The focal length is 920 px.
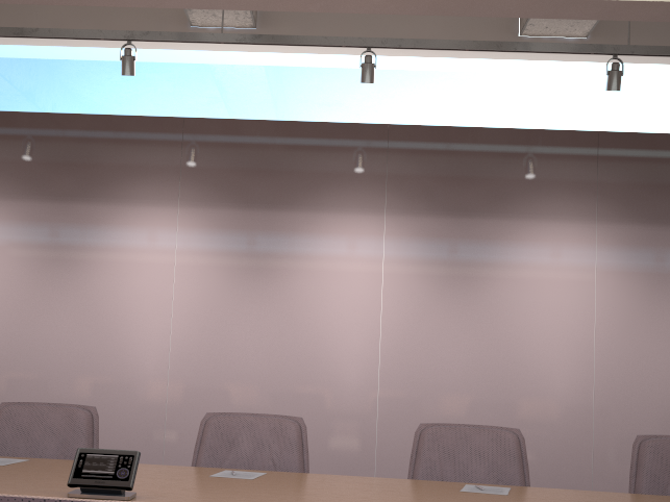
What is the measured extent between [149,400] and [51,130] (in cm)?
220

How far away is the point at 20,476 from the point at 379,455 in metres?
3.92

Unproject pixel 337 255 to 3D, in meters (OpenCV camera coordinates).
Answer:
(0.01, 0.04, 6.89)

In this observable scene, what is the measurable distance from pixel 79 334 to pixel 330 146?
2357 mm

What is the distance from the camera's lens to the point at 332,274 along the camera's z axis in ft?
22.5

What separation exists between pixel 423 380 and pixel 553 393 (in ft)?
3.10

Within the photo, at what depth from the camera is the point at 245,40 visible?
5.78 meters

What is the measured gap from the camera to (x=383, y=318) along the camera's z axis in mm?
6827

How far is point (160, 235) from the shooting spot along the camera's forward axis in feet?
22.7

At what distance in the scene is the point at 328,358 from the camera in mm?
6789

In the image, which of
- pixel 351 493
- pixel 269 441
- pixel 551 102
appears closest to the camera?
pixel 351 493

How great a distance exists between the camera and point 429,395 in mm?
6750

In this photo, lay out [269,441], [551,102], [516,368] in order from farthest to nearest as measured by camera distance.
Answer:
[551,102], [516,368], [269,441]

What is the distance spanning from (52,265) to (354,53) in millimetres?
2876

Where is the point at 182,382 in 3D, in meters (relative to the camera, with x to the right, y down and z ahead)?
(-1.13, 0.98, 6.77)

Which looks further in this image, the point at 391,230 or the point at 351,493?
the point at 391,230

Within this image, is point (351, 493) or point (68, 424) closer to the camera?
point (351, 493)

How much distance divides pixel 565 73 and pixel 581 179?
976mm

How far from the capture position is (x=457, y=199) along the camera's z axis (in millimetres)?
6942

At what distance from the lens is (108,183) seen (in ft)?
22.9

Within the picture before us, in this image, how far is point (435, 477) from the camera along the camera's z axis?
4051mm

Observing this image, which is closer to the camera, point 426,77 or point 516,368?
point 516,368

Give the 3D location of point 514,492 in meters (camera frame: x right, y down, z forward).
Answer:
(0.66, 0.89, 3.42)
